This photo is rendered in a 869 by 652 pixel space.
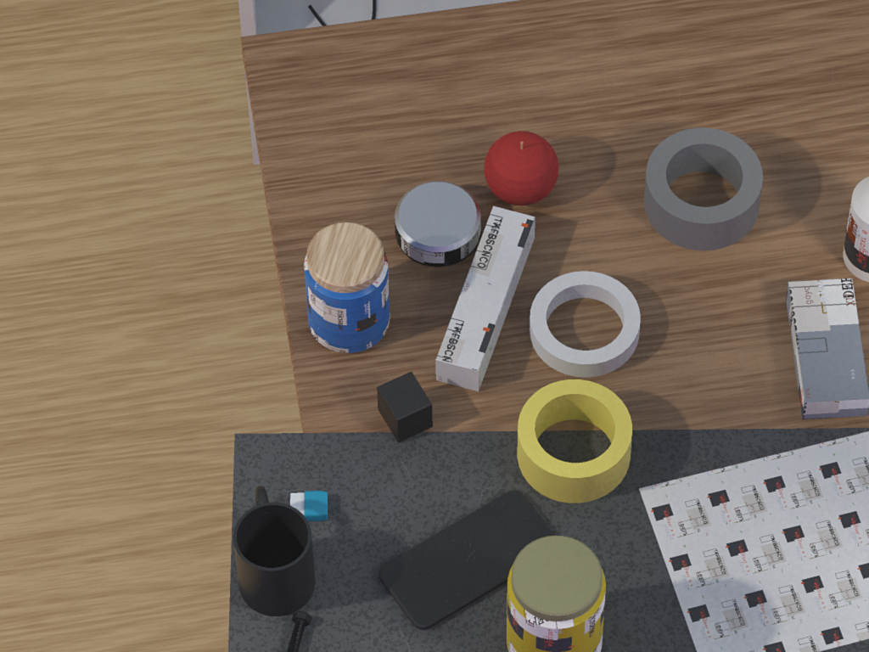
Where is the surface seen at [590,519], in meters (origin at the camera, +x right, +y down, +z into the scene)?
(0.147, 0.182, 3.313)

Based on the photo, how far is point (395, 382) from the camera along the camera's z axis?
334.4cm

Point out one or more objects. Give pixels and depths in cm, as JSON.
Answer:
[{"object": "box", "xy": [827, 349], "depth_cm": 337.2}]

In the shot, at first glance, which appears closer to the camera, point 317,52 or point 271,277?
point 317,52

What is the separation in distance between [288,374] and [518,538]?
115.4 cm

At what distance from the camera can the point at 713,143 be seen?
3.484 metres

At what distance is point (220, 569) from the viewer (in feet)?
13.981

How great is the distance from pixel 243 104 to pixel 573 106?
3.724ft

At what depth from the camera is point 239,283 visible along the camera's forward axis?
4482 mm

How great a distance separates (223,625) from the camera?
422.1cm

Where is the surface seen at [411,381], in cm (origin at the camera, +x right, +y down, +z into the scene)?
(-2.2, 5.3, 334.4)

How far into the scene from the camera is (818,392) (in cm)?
334.6

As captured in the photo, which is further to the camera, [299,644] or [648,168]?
[648,168]

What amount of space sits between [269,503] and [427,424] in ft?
0.687

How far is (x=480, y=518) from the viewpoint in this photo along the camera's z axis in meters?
3.305

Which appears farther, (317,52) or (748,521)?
(317,52)

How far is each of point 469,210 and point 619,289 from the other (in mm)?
170

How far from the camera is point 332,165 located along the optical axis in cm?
353.3
